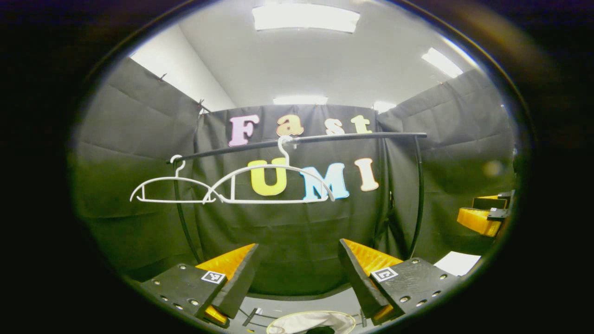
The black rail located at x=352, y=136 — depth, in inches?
17
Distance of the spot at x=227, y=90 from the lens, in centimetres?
211
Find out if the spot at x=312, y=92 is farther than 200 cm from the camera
yes
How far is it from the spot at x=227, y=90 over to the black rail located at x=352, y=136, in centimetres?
266
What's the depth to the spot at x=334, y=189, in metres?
1.15
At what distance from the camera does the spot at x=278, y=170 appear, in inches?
47
